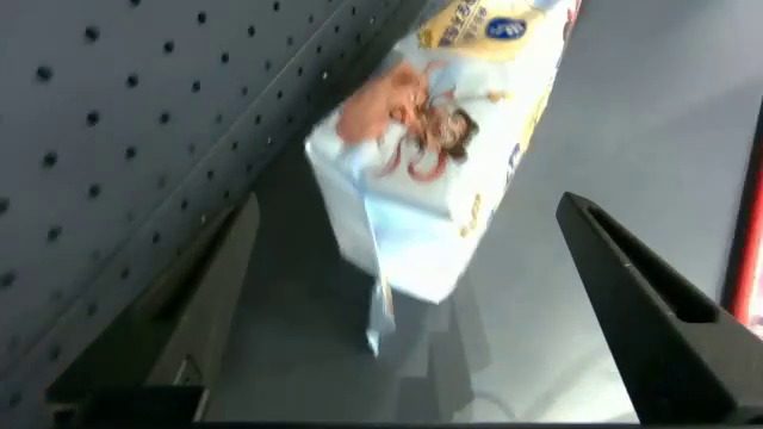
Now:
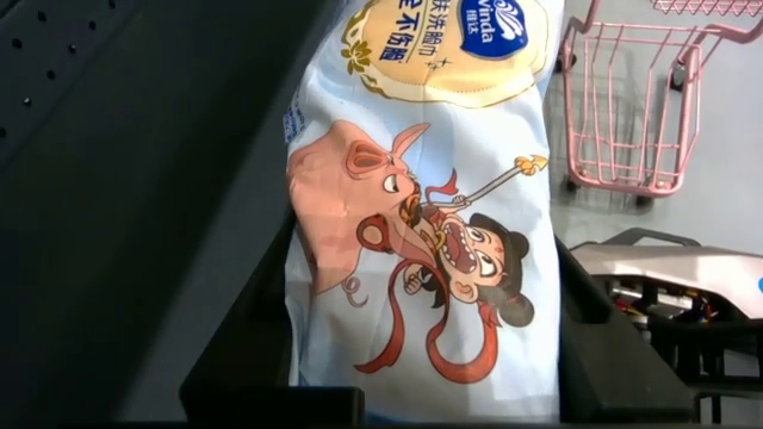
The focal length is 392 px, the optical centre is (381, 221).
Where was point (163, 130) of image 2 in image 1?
hidden
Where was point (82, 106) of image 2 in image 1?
hidden
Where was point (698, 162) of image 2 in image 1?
out of view
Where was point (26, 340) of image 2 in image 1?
[290, 333]
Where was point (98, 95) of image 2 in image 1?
hidden
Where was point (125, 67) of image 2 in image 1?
hidden
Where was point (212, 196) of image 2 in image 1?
hidden
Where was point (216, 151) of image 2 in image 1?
hidden
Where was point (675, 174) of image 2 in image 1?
out of view
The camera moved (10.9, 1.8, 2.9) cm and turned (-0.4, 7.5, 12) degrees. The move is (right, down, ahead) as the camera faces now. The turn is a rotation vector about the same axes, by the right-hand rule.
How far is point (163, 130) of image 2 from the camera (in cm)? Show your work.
In image 1: hidden, so can't triangulate
Depth ≈ 24.5 cm
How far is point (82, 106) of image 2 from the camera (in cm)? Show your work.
In image 1: hidden, so can't triangulate
Depth ≈ 26.0 cm
